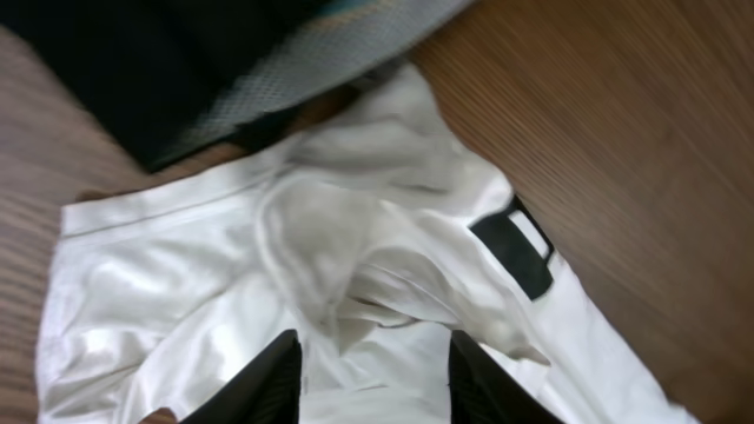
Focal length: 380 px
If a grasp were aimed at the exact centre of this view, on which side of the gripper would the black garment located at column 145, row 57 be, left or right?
left
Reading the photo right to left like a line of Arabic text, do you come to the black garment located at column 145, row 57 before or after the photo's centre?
after
